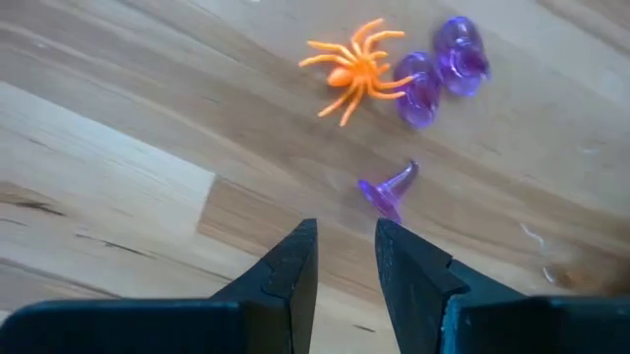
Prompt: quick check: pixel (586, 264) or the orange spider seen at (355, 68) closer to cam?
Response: orange spider seen at (355, 68)

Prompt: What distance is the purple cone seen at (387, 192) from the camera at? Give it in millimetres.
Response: 126

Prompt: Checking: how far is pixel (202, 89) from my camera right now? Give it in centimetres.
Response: 11.2

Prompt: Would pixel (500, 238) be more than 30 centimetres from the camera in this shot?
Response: No.

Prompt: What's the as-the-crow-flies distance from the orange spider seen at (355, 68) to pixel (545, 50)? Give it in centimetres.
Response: 6.0

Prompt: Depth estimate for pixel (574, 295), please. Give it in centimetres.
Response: 14.4

